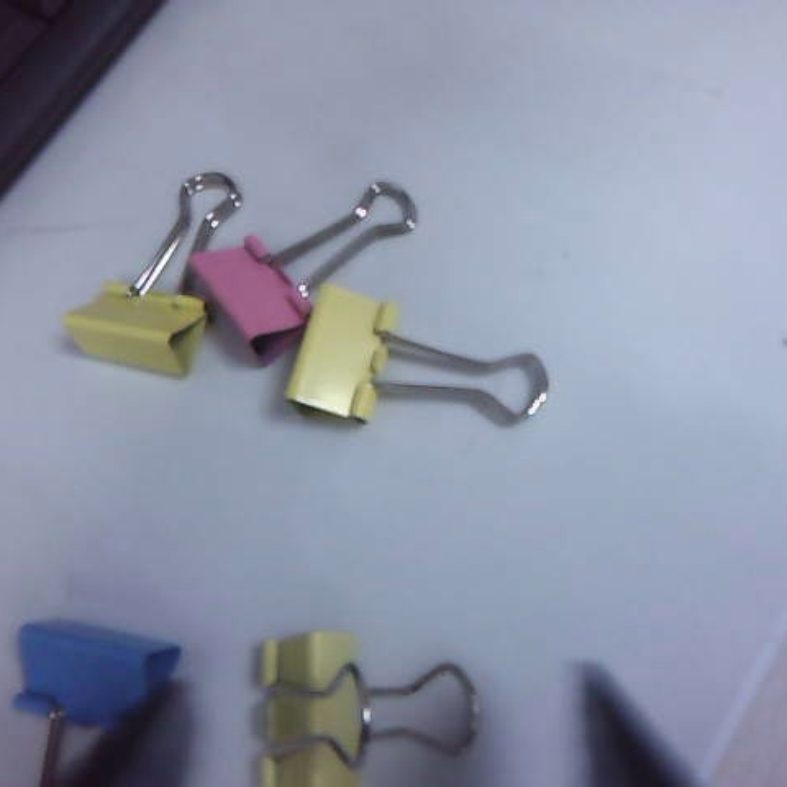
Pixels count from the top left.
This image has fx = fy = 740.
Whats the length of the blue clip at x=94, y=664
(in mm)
approximately 24 millimetres

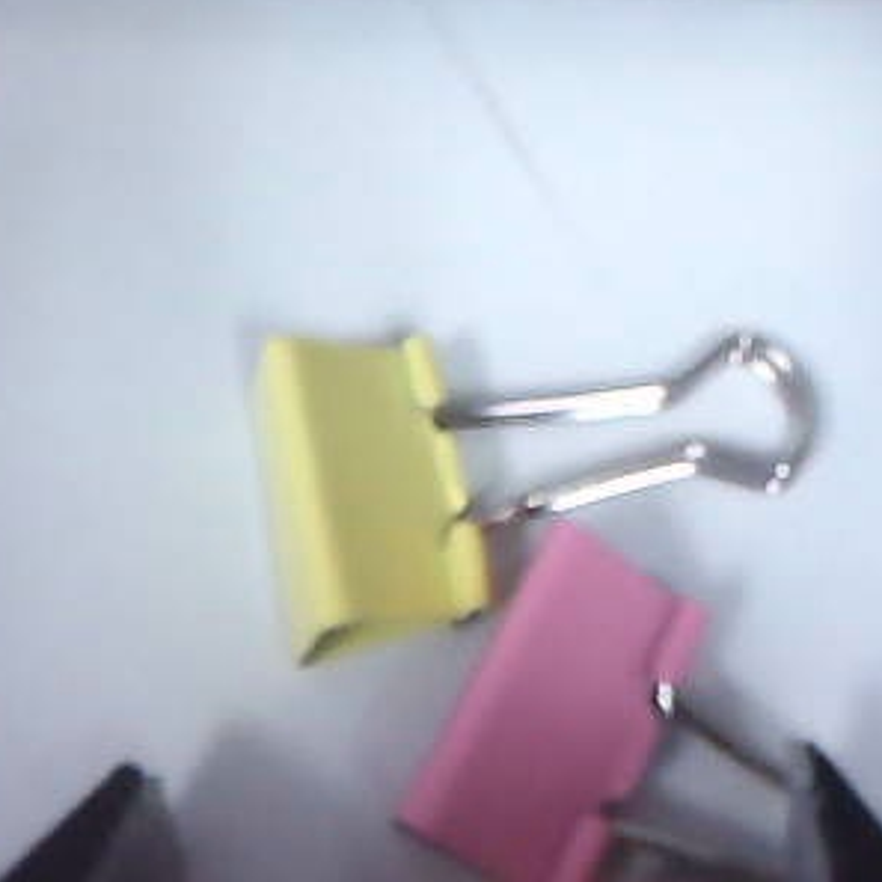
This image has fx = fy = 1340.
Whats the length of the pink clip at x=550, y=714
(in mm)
approximately 21 millimetres

